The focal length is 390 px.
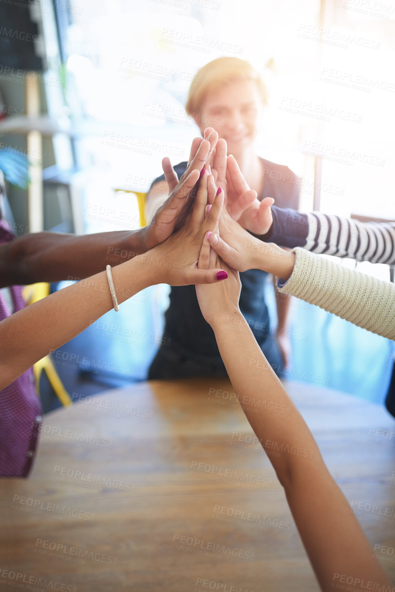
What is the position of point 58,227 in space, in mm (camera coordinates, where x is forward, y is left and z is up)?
(2575, 914, 447)

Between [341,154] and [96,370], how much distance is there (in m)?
1.55

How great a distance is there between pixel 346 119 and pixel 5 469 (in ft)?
3.13

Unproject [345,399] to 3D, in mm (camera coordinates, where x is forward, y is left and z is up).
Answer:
(889, -335, -235)

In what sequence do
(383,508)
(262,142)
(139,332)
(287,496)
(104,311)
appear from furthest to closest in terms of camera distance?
(139,332) → (262,142) → (383,508) → (104,311) → (287,496)

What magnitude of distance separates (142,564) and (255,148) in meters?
0.75

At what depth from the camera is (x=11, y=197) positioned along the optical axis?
2526 mm

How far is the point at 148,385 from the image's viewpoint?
3.16ft

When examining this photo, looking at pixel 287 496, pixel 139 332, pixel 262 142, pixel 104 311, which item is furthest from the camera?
pixel 139 332

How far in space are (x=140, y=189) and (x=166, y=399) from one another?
0.55 metres

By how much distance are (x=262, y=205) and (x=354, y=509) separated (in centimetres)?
53

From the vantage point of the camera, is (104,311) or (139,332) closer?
(104,311)

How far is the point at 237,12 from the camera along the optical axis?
2.73ft

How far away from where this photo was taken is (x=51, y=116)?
199cm

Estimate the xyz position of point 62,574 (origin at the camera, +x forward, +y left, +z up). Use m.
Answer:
(0.58, 0.20, -0.41)

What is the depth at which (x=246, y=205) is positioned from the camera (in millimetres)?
650

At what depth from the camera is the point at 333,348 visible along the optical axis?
1509 millimetres

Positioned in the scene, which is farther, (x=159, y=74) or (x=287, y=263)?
(x=159, y=74)

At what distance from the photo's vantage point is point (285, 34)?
79 cm

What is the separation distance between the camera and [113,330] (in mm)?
2086

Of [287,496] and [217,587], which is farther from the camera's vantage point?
[217,587]

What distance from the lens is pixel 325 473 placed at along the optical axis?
17.1 inches

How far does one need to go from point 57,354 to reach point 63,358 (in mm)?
47
